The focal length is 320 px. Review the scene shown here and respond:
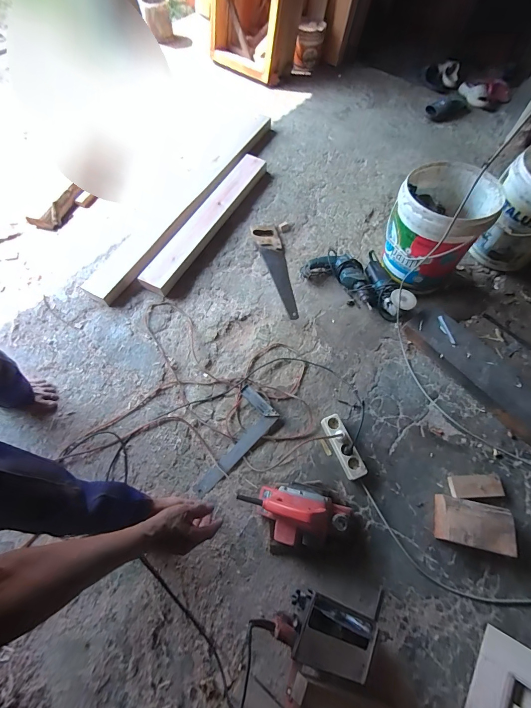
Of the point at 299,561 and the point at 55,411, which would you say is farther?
the point at 55,411

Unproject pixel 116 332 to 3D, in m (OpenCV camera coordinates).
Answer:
(-0.573, -0.082, 1.226)

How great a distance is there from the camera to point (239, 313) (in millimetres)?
1264

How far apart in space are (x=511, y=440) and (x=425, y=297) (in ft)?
1.917

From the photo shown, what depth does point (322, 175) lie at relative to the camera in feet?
5.306

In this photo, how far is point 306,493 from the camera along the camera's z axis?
89.0 centimetres

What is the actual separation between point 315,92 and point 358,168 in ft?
2.198

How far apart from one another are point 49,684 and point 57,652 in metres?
0.060

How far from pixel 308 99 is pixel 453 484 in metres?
2.130

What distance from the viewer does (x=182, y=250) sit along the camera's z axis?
1.356 meters

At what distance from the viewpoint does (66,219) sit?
146.3cm

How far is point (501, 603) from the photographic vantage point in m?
0.846

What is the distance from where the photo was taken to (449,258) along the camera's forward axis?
1.092 meters

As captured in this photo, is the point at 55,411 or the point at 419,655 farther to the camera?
the point at 55,411

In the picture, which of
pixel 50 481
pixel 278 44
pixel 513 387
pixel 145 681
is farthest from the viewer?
pixel 278 44

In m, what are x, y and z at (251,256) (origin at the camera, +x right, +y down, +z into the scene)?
(-0.060, -0.430, 1.396)

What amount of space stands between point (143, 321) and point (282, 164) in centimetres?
111.7

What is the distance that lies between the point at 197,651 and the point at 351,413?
2.529 ft

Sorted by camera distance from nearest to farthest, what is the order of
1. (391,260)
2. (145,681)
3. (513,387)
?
1. (145,681)
2. (513,387)
3. (391,260)

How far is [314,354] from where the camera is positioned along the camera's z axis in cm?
116.5

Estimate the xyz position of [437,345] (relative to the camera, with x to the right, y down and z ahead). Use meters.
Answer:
(0.602, -0.031, 1.114)

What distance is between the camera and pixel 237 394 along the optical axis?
3.585ft
